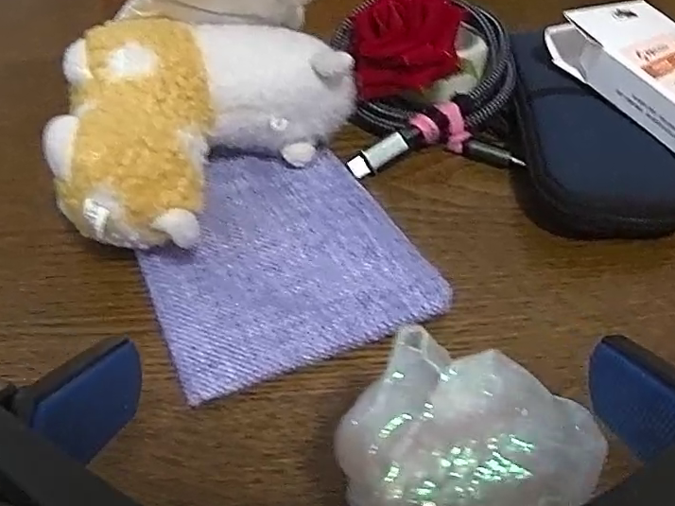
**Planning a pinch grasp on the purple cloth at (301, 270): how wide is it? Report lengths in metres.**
0.093

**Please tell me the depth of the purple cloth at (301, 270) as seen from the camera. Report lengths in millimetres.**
247

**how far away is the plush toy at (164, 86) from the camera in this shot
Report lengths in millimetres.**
250

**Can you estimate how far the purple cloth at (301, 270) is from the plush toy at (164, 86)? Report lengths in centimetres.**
8.3

